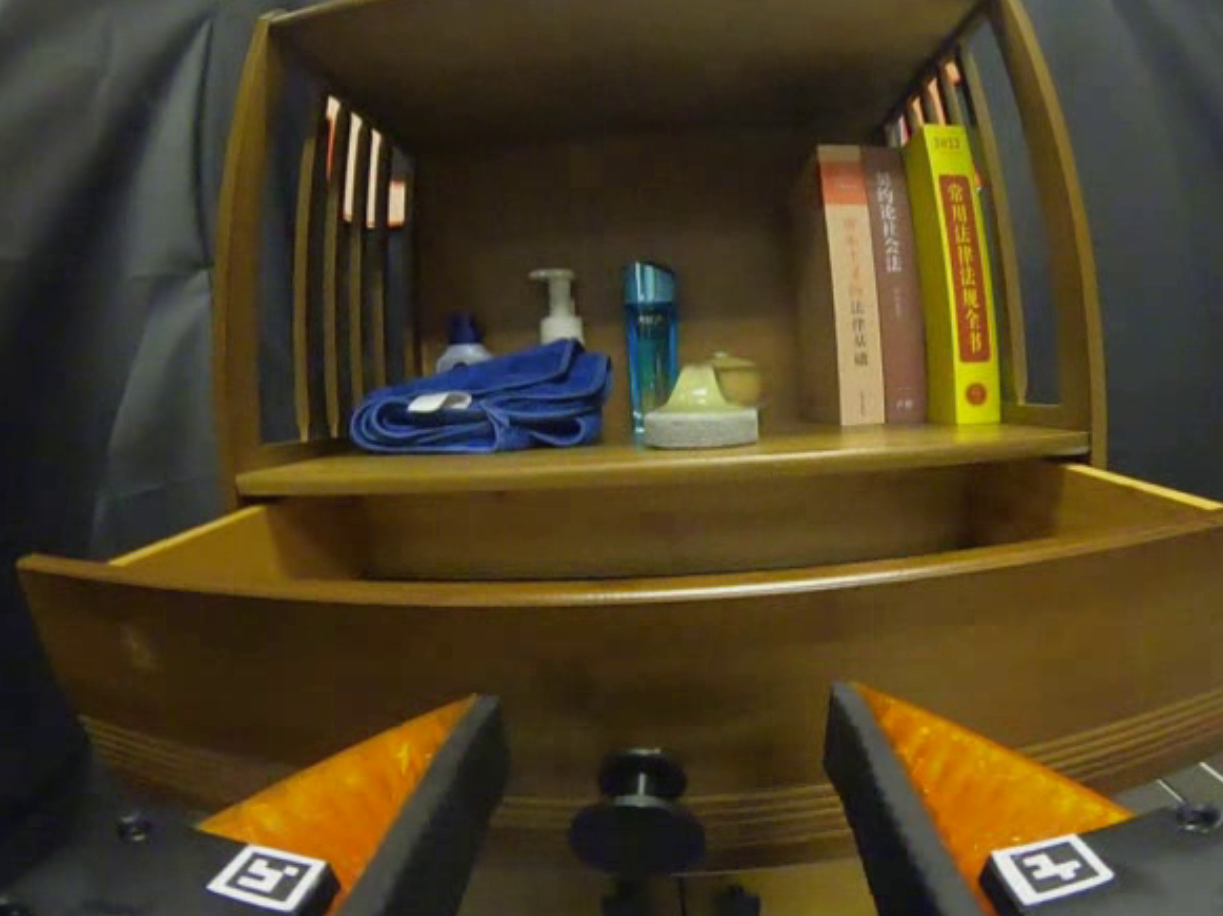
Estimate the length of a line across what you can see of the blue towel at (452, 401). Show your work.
Actual size ≈ 20.0 cm
Edges: (356, 409), (608, 389)
Apparent size = √((608 - 356)² + (409 - 389)²) = 253 px
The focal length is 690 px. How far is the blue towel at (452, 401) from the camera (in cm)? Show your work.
Depth = focal length · actual size / apparent size = 690 · 20.0 / 253 = 54.5 cm
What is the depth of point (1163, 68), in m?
0.95
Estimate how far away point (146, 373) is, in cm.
90.1
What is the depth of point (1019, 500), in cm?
42.2
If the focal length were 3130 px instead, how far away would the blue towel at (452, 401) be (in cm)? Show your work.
Depth = focal length · actual size / apparent size = 3130 · 20.0 / 253 = 247.4 cm
